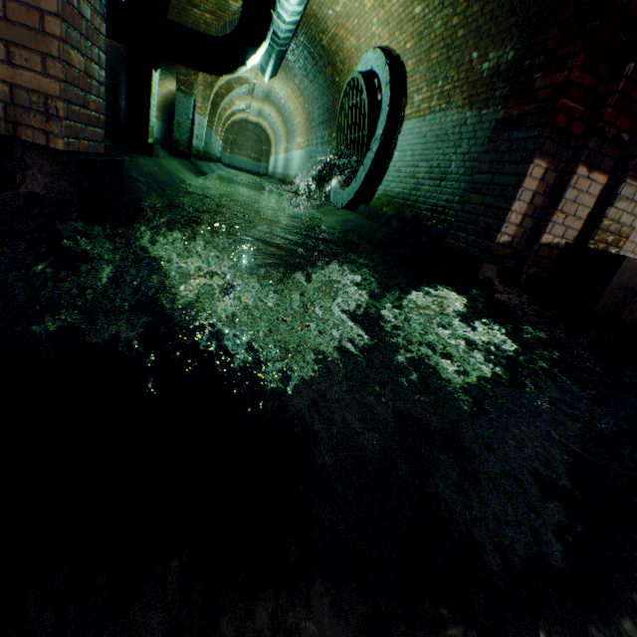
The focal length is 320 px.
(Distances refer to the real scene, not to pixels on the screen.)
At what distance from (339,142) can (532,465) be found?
30.2ft

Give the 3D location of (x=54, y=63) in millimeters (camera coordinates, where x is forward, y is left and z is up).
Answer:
(1716, 1424, 1375)

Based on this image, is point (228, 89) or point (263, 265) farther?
point (228, 89)

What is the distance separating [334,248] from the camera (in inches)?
175

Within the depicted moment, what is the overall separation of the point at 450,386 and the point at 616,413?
0.76m

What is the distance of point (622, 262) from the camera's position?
2.36 m

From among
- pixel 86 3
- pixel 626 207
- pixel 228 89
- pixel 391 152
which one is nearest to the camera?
pixel 86 3

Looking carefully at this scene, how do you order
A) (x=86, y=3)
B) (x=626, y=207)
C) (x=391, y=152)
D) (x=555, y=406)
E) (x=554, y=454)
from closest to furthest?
(x=554, y=454), (x=555, y=406), (x=86, y=3), (x=626, y=207), (x=391, y=152)

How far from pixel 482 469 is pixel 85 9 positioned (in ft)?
10.8

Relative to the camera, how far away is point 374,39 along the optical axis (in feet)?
22.9

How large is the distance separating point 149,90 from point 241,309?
618cm

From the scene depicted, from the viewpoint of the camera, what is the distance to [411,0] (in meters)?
5.44

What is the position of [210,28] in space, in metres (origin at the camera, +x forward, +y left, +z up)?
(8.96, 3.04, 8.16)

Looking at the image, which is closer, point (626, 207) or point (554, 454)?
point (554, 454)

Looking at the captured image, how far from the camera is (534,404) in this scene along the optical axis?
1.52 metres

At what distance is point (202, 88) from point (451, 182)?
14.0 metres

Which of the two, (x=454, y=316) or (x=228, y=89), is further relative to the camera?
(x=228, y=89)

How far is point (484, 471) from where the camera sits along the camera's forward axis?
1.43 m

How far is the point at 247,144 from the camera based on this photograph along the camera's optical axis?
32.5 metres

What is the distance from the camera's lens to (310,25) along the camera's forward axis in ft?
29.1

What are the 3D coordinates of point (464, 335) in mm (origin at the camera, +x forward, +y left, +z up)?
(2184, -1000, -119)

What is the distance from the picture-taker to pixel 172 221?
3006mm

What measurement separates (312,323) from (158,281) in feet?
2.95
